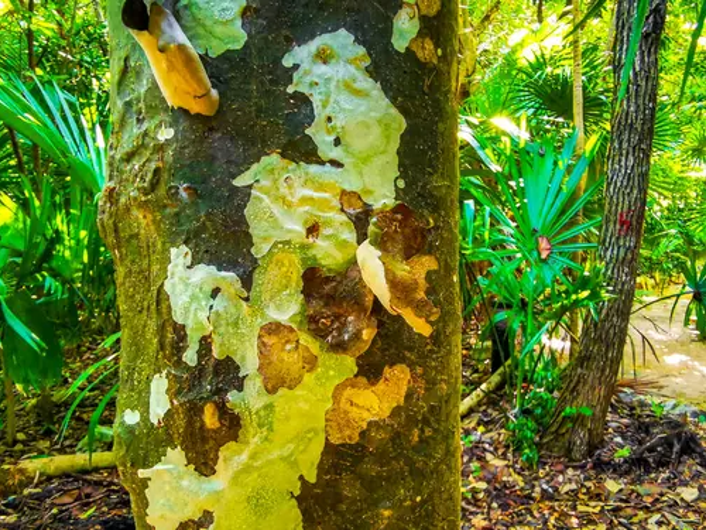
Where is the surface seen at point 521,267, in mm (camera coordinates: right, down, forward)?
(686, 12, 2012)

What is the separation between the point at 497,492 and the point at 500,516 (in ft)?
0.47

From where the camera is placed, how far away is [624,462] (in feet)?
6.48

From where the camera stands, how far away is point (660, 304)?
5197 mm

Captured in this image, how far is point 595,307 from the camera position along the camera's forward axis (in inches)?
76.5

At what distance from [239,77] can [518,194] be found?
1.53 metres

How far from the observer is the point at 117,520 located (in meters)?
1.57

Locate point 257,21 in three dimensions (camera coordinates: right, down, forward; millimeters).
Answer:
(-76, -196, 409)

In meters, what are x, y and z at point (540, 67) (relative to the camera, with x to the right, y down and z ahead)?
(1.10, -1.16, 2.90)

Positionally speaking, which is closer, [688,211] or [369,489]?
[369,489]

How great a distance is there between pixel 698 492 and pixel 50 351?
2.37m

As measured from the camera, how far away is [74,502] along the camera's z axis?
1.69 metres

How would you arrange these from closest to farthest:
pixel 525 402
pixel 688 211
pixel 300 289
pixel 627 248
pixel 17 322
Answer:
pixel 300 289
pixel 17 322
pixel 627 248
pixel 525 402
pixel 688 211

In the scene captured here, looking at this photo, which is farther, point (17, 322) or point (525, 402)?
point (525, 402)

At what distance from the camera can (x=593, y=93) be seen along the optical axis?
2.84 m

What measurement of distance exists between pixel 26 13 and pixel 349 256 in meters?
2.06

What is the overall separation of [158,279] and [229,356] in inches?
3.7

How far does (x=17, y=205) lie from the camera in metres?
1.98

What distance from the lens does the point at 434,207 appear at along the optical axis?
44 centimetres

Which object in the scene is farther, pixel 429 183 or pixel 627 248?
pixel 627 248

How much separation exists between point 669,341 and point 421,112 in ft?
13.4

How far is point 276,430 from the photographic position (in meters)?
0.41

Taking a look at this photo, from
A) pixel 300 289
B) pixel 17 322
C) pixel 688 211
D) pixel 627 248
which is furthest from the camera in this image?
pixel 688 211
